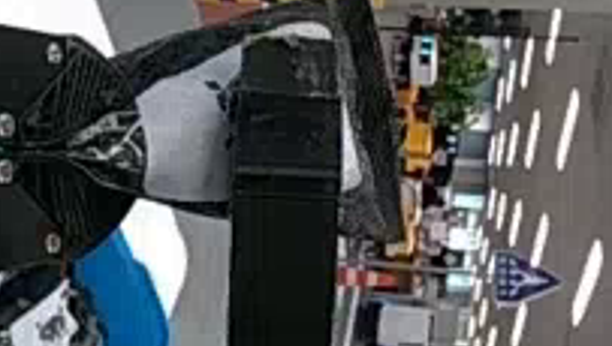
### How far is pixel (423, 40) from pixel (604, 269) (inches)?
139.3 inches

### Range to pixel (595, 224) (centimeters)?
558.1 centimeters

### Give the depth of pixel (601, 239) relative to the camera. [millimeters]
5373 millimeters

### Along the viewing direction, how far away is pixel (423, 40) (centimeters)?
761.7 centimeters

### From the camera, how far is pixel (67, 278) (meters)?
0.524 meters

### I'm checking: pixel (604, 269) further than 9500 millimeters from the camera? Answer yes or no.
No

